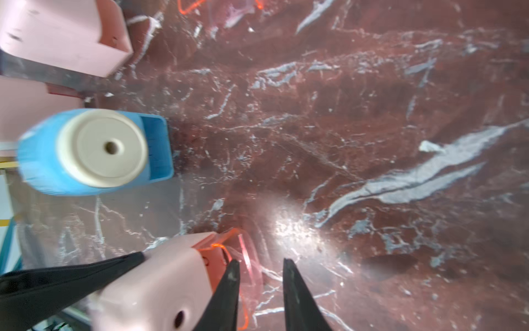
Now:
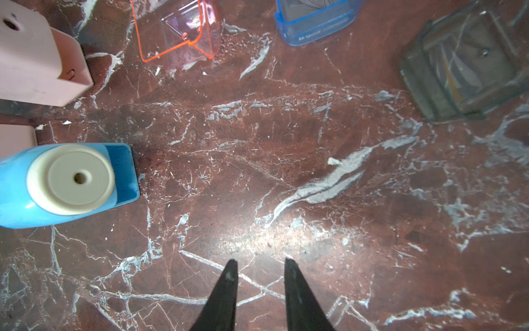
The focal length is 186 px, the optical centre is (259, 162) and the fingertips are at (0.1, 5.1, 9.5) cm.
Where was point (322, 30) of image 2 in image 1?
out of view
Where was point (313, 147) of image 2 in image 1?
[398, 126]
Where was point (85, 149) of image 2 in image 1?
[117, 116]
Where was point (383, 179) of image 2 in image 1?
[521, 179]
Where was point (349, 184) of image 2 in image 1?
[454, 181]
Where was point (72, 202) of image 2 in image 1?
[101, 173]
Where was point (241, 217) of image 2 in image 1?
[285, 211]
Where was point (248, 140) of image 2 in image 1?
[302, 114]
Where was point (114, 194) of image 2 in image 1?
[147, 170]
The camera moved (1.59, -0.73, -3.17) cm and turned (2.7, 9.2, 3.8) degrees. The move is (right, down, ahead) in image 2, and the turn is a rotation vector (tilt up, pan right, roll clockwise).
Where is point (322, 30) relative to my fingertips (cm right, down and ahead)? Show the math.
Same point in image 1: out of view, so can't triangulate
Depth ≈ 13.5 cm
Right of the camera ≈ 4.6 cm
Down from the camera ≈ -9.0 cm
From the fingertips = (right, down, depth) - fingertips = (4.6, -9.0, 13.5) - (0.1, 5.1, 9.5) = (4.5, -14.1, 4.0) cm
If I closed now, would that point be between the fingertips? no
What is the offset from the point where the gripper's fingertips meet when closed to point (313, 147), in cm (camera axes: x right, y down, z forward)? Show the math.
Same point in image 1: (398, 126)
Lens distortion: small
Corrected for the turn = (398, 126) rotated by (-2.7, -9.2, -3.8) degrees = (353, 131)
Shift in x = 353 - 313 = 40 px
Pixels from centre = 353 - 259 = 94 px
Depth = (focal length * move right - pixels from centre * move ahead) / shift = (186 * 1.59 - 94 * (-3.17)) / 40 = (295.74 - (-297.98)) / 40 = 593.72 / 40 = 14.8 cm
Right of the camera = (x - centre x) * depth / focal length = (313 - 259) * 14.8 / 186 = 4.3 cm
Down from the camera = (y - centre y) * depth / focal length = (147 - 162) * 14.8 / 186 = -1.2 cm
From the fingertips = (right, down, depth) - fingertips = (4.3, -1.2, 14.8) - (0.1, 5.1, 9.5) = (4.2, -6.3, 5.3) cm
If I closed now, would that point be between the fingertips? no
